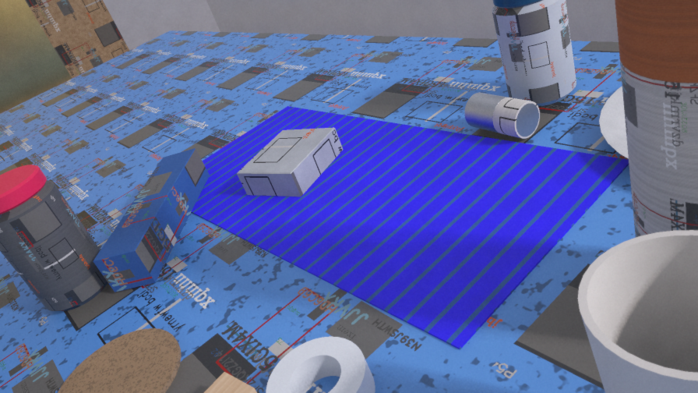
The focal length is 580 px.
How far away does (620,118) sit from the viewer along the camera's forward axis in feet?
1.54

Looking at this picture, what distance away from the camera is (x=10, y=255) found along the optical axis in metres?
0.49

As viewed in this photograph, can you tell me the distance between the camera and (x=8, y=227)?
1.544 feet

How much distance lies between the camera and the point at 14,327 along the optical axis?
530 millimetres

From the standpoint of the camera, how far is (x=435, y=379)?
33.1 centimetres

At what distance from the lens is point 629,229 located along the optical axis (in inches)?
14.97

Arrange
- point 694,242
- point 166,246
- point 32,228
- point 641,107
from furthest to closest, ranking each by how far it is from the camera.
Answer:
1. point 166,246
2. point 32,228
3. point 641,107
4. point 694,242

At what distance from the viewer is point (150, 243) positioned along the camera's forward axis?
0.52 meters

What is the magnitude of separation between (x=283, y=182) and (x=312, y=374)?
0.24 metres

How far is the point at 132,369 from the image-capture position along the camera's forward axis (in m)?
0.42

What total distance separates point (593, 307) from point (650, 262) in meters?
0.03

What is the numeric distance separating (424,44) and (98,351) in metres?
0.58

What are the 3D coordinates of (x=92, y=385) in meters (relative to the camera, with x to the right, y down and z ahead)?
(-0.186, 0.137, 0.419)

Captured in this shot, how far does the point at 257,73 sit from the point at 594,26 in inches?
20.43

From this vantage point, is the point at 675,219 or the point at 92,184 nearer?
the point at 675,219

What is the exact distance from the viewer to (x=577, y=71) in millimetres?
594

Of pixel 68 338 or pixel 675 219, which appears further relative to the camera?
pixel 68 338

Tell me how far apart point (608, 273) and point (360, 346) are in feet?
0.62

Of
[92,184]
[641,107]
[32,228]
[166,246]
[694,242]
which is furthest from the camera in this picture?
[92,184]

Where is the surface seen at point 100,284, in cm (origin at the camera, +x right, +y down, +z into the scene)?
(-22.6, 8.0, 52.8)

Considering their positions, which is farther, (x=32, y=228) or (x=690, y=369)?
(x=32, y=228)

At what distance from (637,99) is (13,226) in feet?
1.51

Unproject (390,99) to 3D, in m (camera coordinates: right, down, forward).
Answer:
(0.050, -0.116, 0.691)
